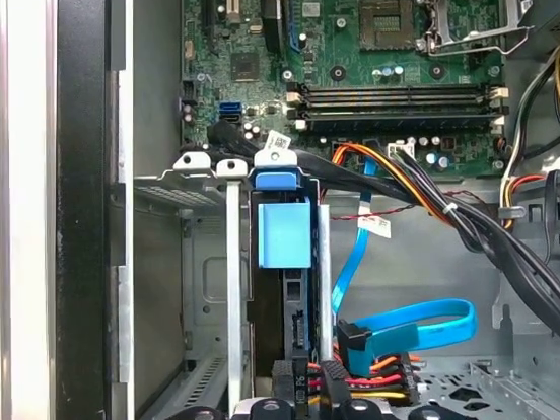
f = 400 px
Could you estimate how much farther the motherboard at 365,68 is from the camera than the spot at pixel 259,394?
5.8 inches.
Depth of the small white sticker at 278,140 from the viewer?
9.2 inches.
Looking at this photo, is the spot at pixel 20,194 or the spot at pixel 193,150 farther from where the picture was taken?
The spot at pixel 20,194.
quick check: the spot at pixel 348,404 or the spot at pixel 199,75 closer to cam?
The spot at pixel 348,404.
